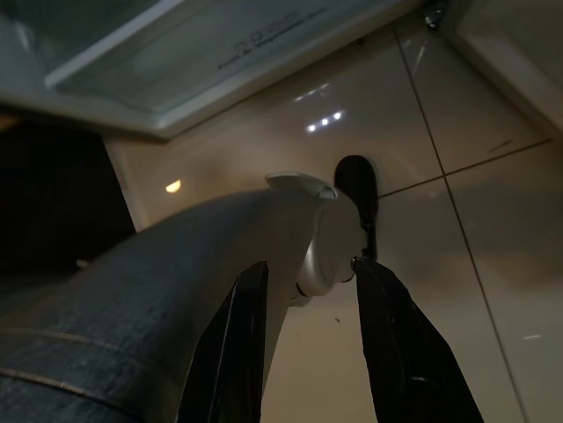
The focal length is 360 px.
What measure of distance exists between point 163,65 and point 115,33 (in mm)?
97

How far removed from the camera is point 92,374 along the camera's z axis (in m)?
0.094

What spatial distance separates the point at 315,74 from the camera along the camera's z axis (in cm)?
59.6

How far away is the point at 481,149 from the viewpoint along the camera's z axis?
1.795 ft

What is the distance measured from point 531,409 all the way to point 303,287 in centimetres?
52.5

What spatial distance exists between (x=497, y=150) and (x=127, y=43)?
0.525m

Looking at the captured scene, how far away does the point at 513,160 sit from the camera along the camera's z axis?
536 mm

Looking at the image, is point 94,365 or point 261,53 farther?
point 261,53

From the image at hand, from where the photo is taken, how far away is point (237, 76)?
1.807ft

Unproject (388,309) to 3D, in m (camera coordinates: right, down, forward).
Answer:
(0.025, 0.024, 0.084)

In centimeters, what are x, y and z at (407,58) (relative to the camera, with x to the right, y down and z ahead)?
(19.7, -23.3, 55.9)

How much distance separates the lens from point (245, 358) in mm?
75

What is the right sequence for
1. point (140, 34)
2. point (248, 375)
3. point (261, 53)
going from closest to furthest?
1. point (248, 375)
2. point (140, 34)
3. point (261, 53)

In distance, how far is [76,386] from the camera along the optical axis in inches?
3.59

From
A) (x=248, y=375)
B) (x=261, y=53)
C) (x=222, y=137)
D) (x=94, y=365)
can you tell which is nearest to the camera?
(x=248, y=375)

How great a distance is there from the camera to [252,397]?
72 millimetres

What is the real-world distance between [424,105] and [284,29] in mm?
246

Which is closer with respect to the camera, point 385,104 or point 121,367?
point 121,367

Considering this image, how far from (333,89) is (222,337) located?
568mm

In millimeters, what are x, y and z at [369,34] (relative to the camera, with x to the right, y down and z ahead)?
(139, -274, 567)

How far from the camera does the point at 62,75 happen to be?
39.9 cm

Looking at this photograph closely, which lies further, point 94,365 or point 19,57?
point 19,57
